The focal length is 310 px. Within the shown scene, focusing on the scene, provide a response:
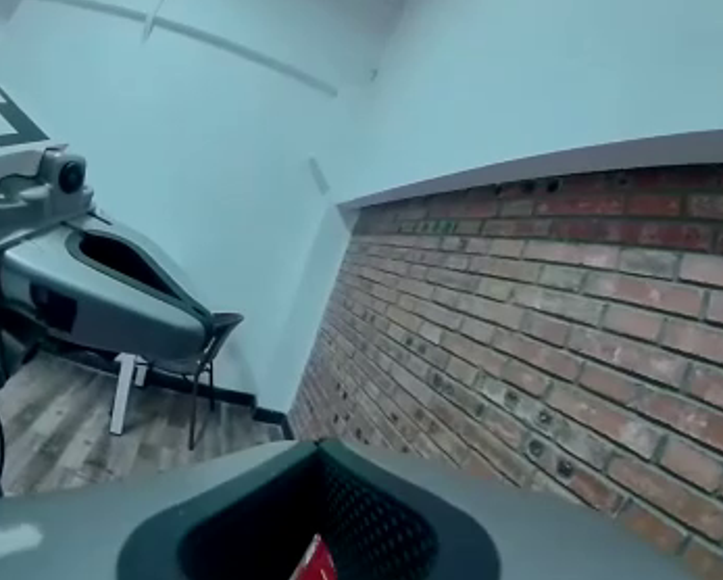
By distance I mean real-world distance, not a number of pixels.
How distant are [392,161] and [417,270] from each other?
490 millimetres

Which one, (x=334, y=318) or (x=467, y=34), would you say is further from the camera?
(x=334, y=318)

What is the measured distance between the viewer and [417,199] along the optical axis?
132.5cm

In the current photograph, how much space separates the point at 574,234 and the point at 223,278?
168.2 centimetres

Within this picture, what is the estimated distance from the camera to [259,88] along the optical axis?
163.8 centimetres

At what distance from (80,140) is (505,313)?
2.23m

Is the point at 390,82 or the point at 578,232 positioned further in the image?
the point at 390,82

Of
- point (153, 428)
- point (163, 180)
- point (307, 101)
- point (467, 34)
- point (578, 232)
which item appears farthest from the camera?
point (307, 101)

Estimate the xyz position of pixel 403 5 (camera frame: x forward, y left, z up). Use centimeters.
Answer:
(187.9, -37.2, 211.2)

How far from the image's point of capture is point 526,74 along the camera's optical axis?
693 millimetres

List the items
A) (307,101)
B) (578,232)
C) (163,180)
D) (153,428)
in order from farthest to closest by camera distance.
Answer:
(307,101), (163,180), (153,428), (578,232)

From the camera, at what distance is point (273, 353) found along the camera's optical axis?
1857mm

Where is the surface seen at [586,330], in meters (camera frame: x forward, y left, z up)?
(0.577, -0.457, -0.081)

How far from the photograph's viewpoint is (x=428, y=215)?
1.21m

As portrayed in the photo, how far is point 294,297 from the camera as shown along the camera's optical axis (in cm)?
185.0

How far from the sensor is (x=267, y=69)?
5.364 ft

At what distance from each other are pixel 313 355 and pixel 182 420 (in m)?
0.84

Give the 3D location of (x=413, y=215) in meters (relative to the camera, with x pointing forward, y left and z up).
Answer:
(1.308, -0.222, 0.311)

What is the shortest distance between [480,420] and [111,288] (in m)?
0.81

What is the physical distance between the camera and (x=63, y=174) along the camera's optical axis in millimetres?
116

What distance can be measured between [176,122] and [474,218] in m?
1.68

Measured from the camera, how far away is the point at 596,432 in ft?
1.61

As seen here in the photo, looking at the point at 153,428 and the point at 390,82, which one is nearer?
the point at 153,428
